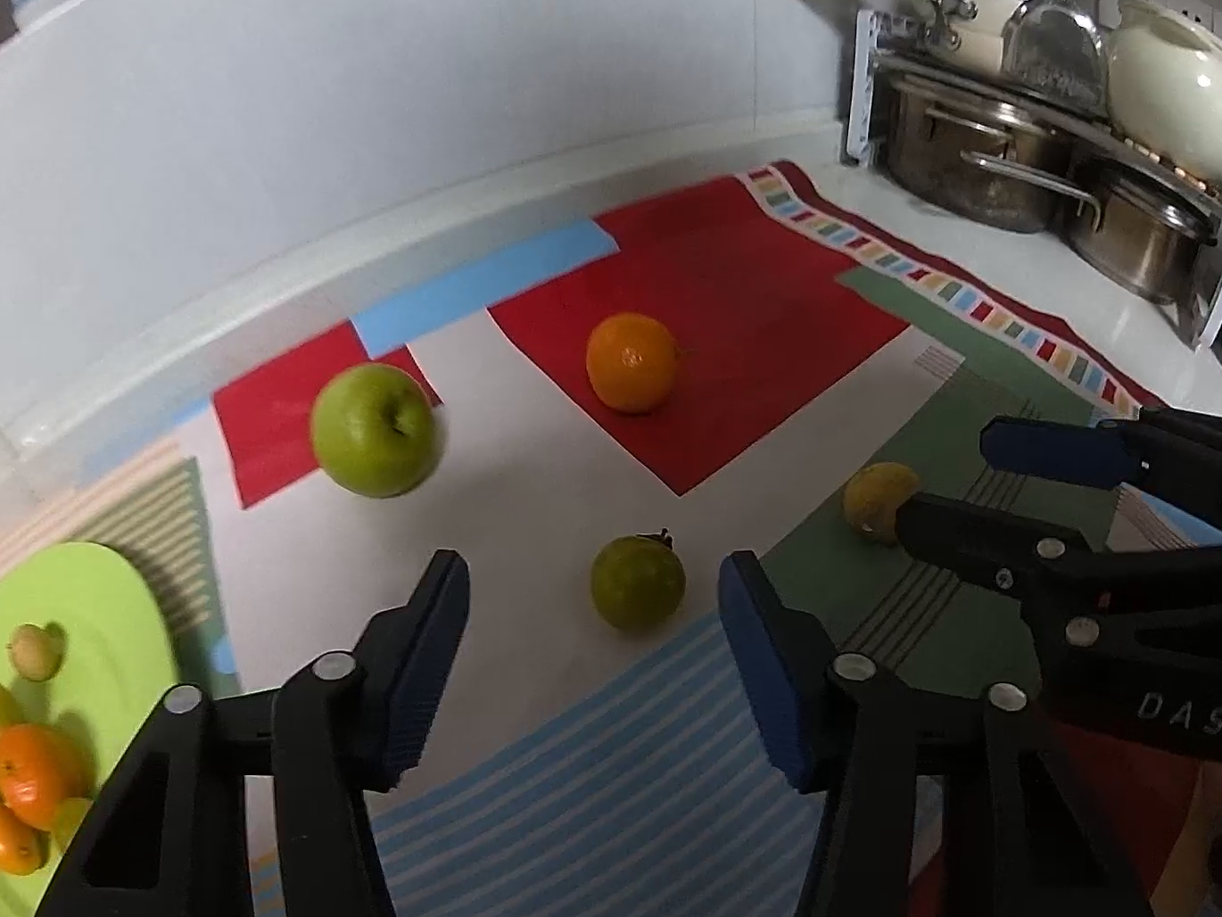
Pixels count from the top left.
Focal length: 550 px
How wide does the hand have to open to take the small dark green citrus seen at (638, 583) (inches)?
About 1.1 inches.
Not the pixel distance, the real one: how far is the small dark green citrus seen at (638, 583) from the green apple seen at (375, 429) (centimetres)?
About 10.4 centimetres.
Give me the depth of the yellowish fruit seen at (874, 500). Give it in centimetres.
About 16.4 centimetres.
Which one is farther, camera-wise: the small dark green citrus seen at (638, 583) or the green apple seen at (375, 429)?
The green apple.
